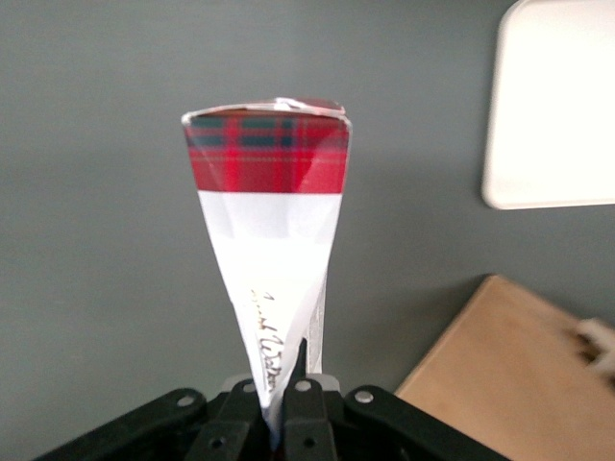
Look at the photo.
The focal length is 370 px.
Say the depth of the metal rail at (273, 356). Not visible.
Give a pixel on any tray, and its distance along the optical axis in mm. (557, 106), 487 mm
